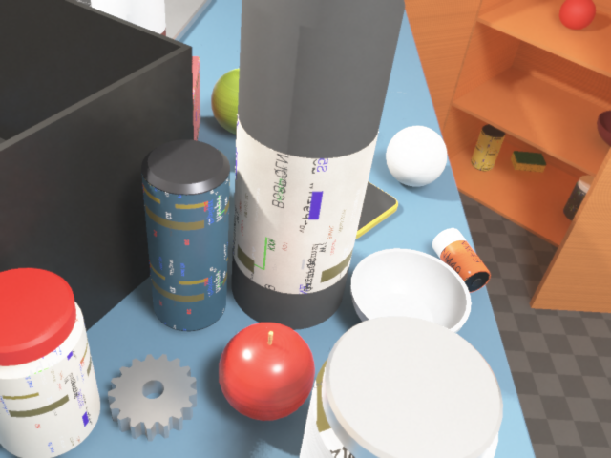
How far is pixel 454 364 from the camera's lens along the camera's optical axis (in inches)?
11.48

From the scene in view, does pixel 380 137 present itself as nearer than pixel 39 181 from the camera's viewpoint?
No

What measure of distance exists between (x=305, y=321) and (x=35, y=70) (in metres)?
0.295

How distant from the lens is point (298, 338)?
1.290 feet

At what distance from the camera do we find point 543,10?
5.073 feet

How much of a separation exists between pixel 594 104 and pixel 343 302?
147.4 cm

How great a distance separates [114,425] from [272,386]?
4.19 inches

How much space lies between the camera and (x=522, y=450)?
40.7 cm

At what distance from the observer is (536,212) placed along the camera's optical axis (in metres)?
1.687

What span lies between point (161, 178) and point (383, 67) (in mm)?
140

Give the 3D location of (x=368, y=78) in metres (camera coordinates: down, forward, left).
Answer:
(-0.080, 0.333, -0.034)

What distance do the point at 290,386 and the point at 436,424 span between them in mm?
125

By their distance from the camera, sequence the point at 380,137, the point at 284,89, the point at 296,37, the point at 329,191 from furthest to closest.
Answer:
1. the point at 380,137
2. the point at 329,191
3. the point at 284,89
4. the point at 296,37

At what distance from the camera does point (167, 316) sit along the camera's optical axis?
0.439 metres

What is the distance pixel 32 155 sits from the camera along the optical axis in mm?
329

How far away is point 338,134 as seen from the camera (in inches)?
13.73

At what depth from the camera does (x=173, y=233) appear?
382 millimetres

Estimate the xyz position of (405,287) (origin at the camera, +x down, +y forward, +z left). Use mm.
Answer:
(46, 495, -79)

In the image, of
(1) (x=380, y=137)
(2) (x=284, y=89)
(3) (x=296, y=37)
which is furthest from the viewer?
(1) (x=380, y=137)

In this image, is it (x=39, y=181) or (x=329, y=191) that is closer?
(x=39, y=181)

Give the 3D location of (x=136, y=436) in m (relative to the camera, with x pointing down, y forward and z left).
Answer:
(0.127, 0.385, 0.103)

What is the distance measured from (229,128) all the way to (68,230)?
266 mm

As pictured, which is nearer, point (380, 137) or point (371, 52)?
point (371, 52)
